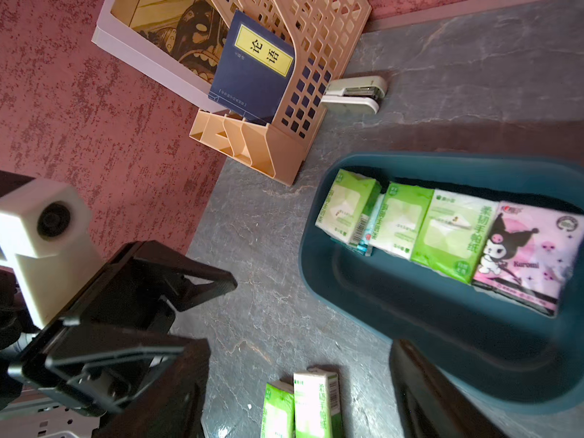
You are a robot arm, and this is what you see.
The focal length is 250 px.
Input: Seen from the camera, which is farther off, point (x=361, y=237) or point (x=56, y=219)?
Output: The more distant is point (x=361, y=237).
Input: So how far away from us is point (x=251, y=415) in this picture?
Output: 38.7 cm from the camera.
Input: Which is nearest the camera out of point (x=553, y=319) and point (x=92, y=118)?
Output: Closer: point (x=553, y=319)
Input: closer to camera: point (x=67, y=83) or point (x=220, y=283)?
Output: Closer: point (x=220, y=283)
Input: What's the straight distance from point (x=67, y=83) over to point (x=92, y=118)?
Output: My estimate is 6.5 cm.
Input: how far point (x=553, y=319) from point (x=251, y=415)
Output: Around 39.2 cm.
